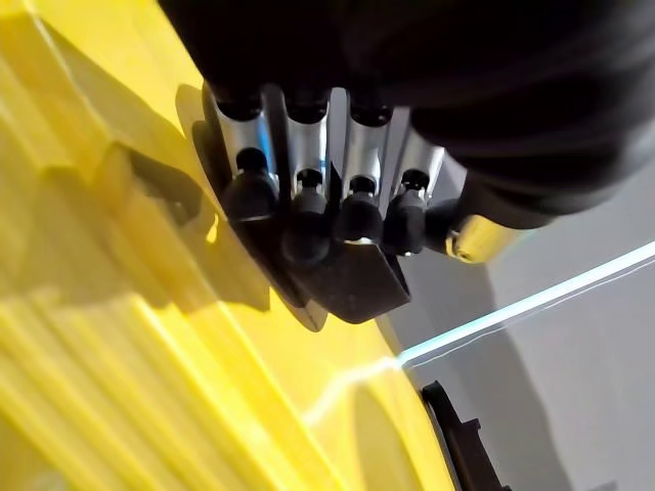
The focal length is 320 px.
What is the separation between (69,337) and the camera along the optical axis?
76 millimetres

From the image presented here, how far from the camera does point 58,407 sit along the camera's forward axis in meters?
0.080

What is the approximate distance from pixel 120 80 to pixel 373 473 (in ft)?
0.619

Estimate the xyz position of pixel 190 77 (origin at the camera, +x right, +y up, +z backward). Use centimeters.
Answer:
(-7.2, 9.4, -16.1)

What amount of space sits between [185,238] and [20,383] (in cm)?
5.1

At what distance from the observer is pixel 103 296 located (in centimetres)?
7.6

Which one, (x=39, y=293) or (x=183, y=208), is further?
(x=183, y=208)

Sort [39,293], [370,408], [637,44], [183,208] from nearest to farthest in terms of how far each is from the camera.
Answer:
1. [637,44]
2. [39,293]
3. [183,208]
4. [370,408]

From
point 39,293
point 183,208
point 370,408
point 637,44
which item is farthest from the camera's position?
point 370,408

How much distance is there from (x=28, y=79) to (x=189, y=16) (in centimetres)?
4.2

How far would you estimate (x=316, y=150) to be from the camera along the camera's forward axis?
10.3 centimetres

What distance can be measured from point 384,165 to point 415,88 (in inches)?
2.12

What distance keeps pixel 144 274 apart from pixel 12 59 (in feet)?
0.178

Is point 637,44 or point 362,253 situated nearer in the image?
point 637,44

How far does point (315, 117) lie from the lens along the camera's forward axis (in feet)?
0.308

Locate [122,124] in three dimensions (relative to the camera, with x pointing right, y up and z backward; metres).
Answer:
(-0.058, 0.038, -0.088)

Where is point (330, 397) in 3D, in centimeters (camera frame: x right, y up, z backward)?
(-0.2, -6.2, -14.9)

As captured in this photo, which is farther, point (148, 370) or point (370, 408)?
point (370, 408)

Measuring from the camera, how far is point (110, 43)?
10.1cm

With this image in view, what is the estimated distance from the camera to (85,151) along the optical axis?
0.077 metres

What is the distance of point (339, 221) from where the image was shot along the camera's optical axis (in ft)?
0.351

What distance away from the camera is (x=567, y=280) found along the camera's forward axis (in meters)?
0.870

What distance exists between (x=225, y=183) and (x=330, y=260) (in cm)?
5.2
